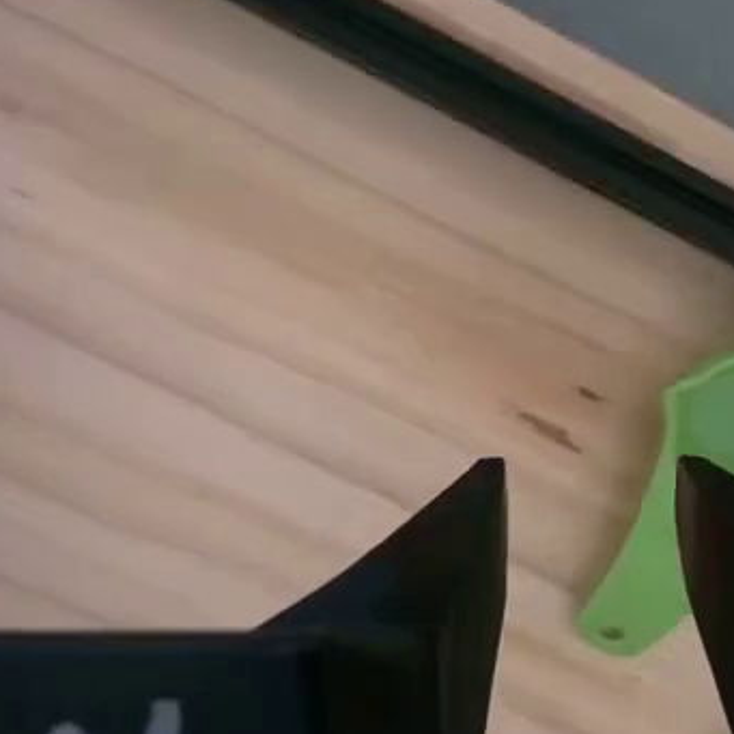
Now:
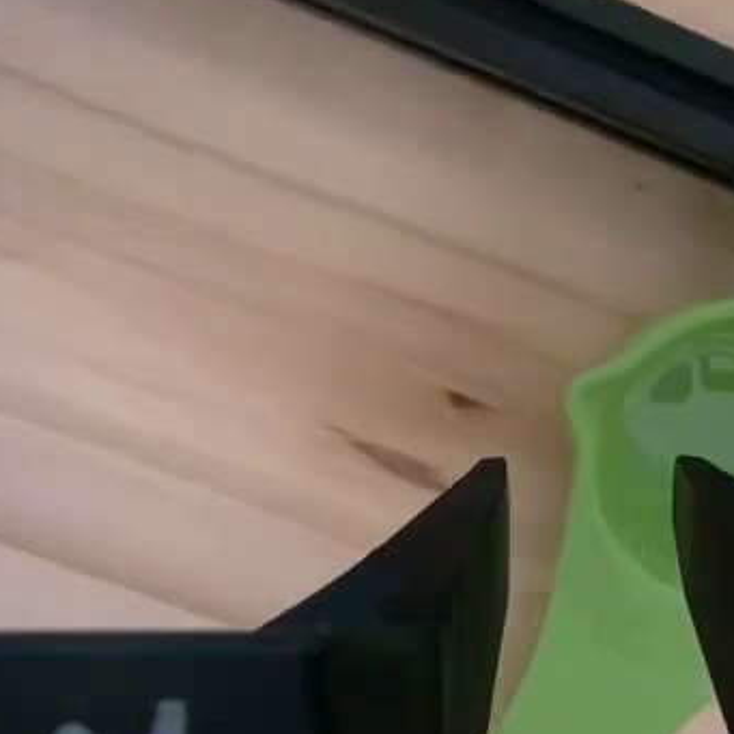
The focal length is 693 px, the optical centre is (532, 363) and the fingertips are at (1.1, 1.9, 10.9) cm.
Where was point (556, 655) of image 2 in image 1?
[633, 557]
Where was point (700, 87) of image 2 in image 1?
out of view
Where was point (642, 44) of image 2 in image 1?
[717, 200]
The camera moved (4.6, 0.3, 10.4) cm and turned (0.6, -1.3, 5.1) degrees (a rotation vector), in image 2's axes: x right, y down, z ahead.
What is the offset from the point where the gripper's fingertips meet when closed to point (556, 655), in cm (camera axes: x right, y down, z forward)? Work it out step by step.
Match in image 1: (633, 557)
Lens distortion: small
Without the rotation = (633, 557) rotated by (-0.6, 1.3, -5.1) degrees = (667, 555)
Shift in x = 667 - 556 = 111 px
Pixels from centre = 667 - 532 = 135 px
Depth = (focal length * move right - pixels from centre * move ahead) / shift = (693 * 4.6 - 135 * 10.4) / 111 = (3187.8 - 1404) / 111 = 1783.8 / 111 = 16.1 cm
Right of the camera = (x - centre x) * depth / focal length = (556 - 532) * 16.1 / 693 = 0.6 cm
Down from the camera = (y - centre y) * depth / focal length = (655 - 363) * 16.1 / 693 = 6.8 cm
Offset = (right, down, depth) - fingertips = (0.6, 6.8, 16.1) - (1.1, 1.9, 10.9) = (-0.5, 4.9, 5.2) cm
Between the fingers? no
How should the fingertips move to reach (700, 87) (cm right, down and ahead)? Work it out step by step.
Match in image 1: out of view, so can't triangulate
Depth by eye ≈ 15.1 cm
Right of the camera = (x - centre x) * depth / focal length = (700 - 532) * 15.1 / 693 = 3.7 cm
Down from the camera = (y - centre y) * depth / focal length = (87 - 363) * 15.1 / 693 = -6.0 cm
Offset = (right, down, depth) - fingertips = (3.7, -6.0, 15.1) - (1.1, 1.9, 10.9) = (2.6, -7.9, 4.2) cm
Between the fingers? no
